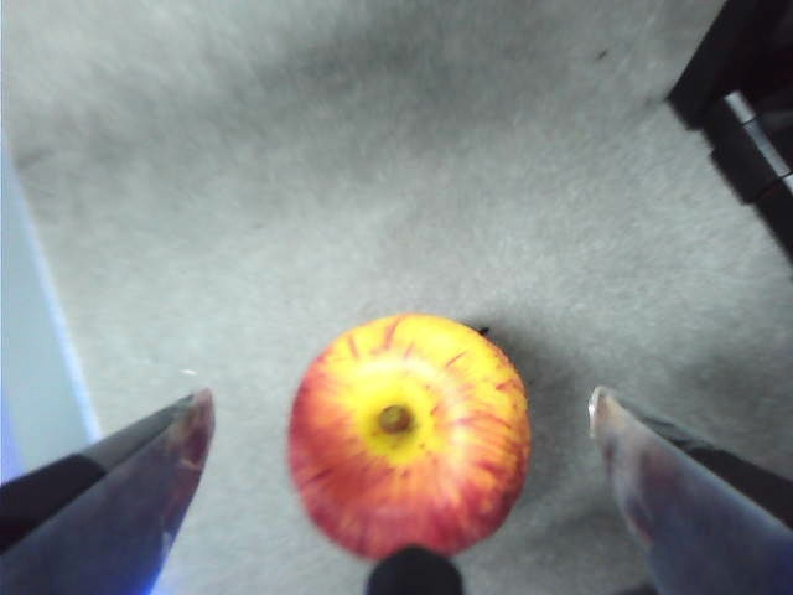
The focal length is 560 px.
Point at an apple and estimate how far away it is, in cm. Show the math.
Position in the image: (411, 434)
Edges: (289, 441), (529, 429)
Size in the image = √((529 − 289)² + (441 − 429)²) = 240 px
Actual size ≈ 6.3 cm
Distance from the camera = focal length × actual size / size in the image = 560 × 6.3 / 240 = 14.7 cm
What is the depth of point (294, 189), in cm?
23.0
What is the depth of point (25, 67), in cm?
26.1
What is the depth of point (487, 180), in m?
0.221
